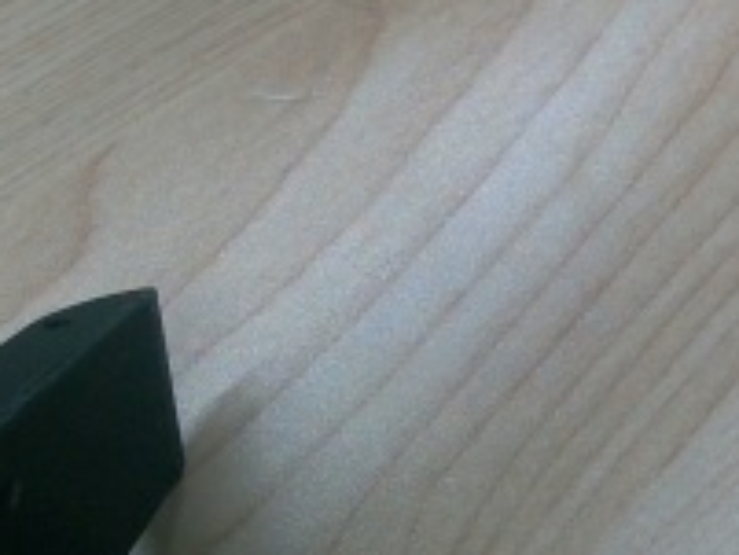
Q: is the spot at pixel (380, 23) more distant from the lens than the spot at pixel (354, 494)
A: yes
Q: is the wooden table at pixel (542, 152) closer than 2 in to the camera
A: no
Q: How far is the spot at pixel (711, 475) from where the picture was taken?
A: 2.6 in
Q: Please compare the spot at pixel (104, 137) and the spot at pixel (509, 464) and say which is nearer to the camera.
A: the spot at pixel (509, 464)
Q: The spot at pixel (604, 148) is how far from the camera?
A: 3.2 in
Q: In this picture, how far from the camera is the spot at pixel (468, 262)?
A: 3.1 in
